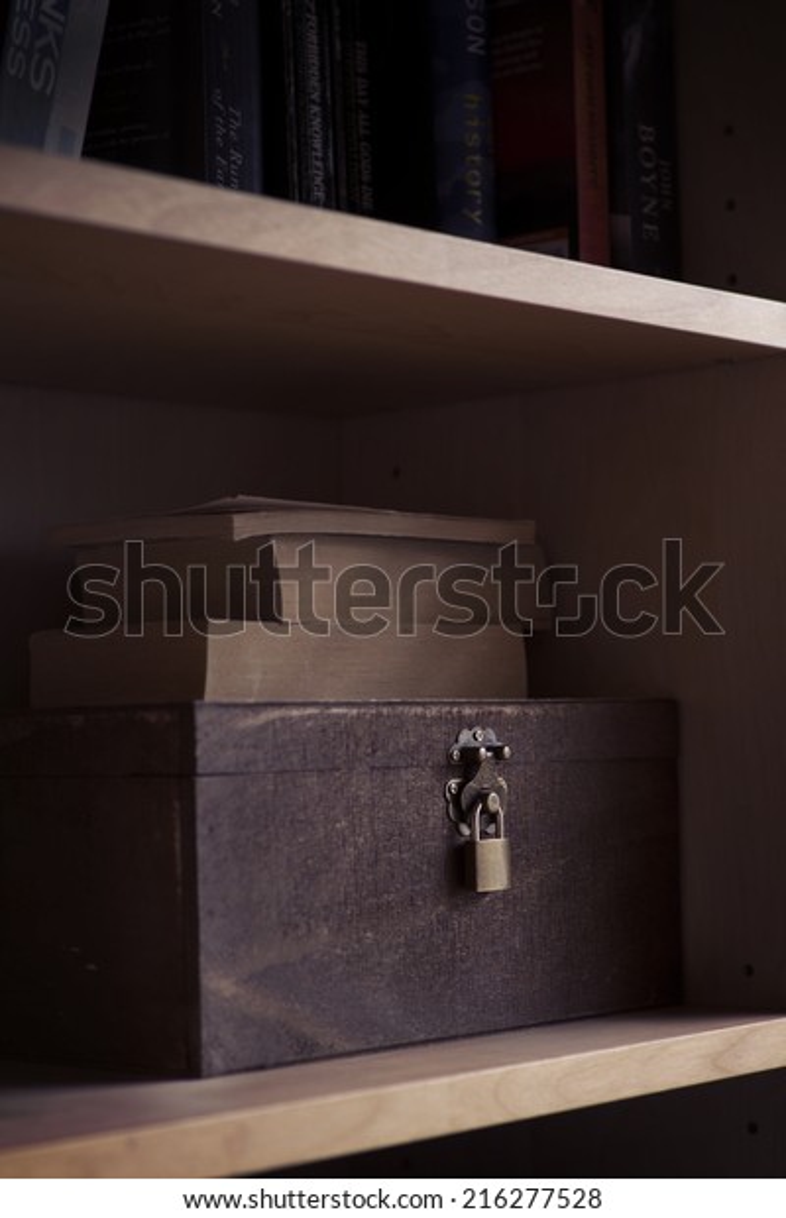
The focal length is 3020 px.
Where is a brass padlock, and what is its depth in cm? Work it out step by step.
Position in the image: (488, 849)
Edge pixels: (488, 890), (490, 792)
Apparent span = √((490 − 488)² + (890 − 792)²) = 98 px
Real span ≈ 4.4 cm
Distance from the camera = focal length × real span ÷ apparent span = 3020 × 4.4 ÷ 98 = 135.6 cm
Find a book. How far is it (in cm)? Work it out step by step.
Position in the image: (270, 664)
Edge pixels: (30, 668), (525, 664)
Apparent span = √((525 − 30)² + (668 − 664)²) = 495 px
Real span ≈ 22.5 cm
Distance from the camera = focal length × real span ÷ apparent span = 3020 × 22.5 ÷ 495 = 137.3 cm
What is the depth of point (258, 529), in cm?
135.8
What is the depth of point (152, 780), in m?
1.262
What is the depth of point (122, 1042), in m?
1.273
